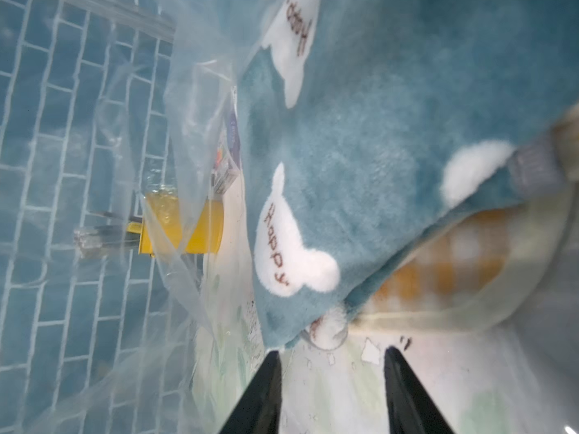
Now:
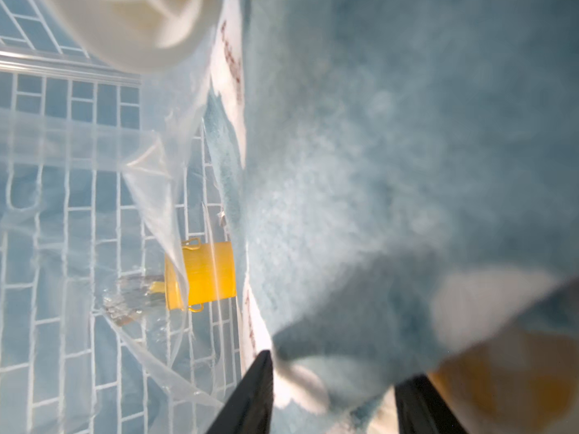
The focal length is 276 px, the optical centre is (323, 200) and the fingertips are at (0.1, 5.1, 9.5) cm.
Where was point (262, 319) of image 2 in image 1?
[293, 219]
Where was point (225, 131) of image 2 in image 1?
[266, 79]
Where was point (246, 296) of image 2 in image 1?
[268, 210]
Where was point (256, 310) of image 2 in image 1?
[287, 213]
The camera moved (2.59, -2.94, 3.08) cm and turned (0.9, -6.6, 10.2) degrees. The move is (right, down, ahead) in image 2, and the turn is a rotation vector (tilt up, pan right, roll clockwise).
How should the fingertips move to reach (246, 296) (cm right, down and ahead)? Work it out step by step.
Match in image 1: (268, 210)
Lens distortion: small
Without the rotation = (268, 210) rotated by (-0.9, 6.6, -10.2) degrees = (303, 221)
Disparity in y = 221 - 296 = -75 px
Pixels from centre = 221 - 200 = 21 px
Depth = (focal length * move down - pixels from centre * move ahead) / disparity = (276 * (-2.94) - 21 * 3.08) / (-75) = (-811.44 - 64.68) / (-75) = -876.12 / (-75) = 11.7 cm
Right of the camera ≈ -3.3 cm
Down from the camera ≈ 3.8 cm
Offset = (right, down, depth) - fingertips = (-3.3, 3.8, 11.7) - (0.1, 5.1, 9.5) = (-3.4, -1.3, 2.2) cm
Between the fingers? no
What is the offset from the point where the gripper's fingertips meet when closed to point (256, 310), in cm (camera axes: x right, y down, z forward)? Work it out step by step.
Match in image 1: (287, 213)
Lens distortion: small
Without the rotation = (287, 213) rotated by (-0.9, 6.6, -10.2) degrees = (322, 221)
Disparity in y = 221 - 310 = -89 px
Pixels from centre = 221 - 200 = 21 px
Depth = (focal length * move down - pixels from centre * move ahead) / disparity = (276 * (-2.94) - 21 * 3.08) / (-89) = (-811.44 - 64.68) / (-89) = -876.12 / (-89) = 9.8 cm
Right of the camera ≈ -2.4 cm
Down from the camera ≈ 3.7 cm
Offset = (right, down, depth) - fingertips = (-2.4, 3.7, 9.8) - (0.1, 5.1, 9.5) = (-2.5, -1.4, 0.3) cm
Between the fingers? maybe
